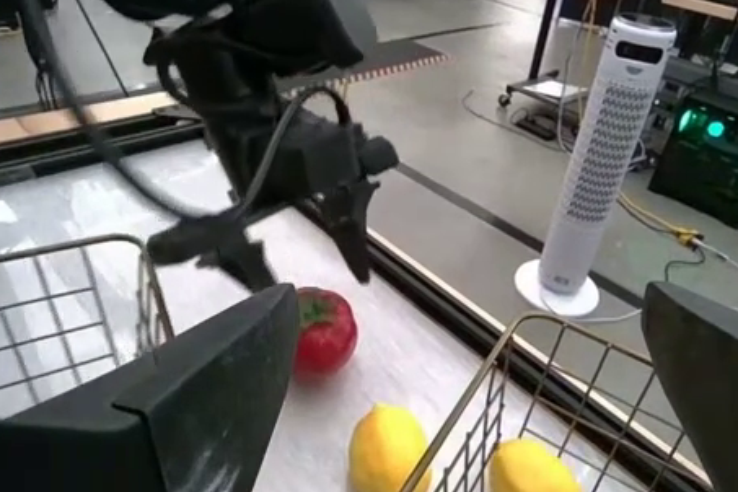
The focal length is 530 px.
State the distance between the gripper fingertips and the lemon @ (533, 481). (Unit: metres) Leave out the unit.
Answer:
0.247
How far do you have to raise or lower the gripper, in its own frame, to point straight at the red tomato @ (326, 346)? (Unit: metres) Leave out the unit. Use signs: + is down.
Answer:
0.171
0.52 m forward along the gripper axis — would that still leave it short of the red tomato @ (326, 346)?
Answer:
Nope.
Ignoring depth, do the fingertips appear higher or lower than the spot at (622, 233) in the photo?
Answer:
Lower.
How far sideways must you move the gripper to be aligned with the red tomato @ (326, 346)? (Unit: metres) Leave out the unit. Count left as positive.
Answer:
0.082
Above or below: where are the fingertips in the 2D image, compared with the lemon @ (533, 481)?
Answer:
Above.
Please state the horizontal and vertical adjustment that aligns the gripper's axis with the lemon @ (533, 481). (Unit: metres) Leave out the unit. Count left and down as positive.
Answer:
-0.054, 0.196
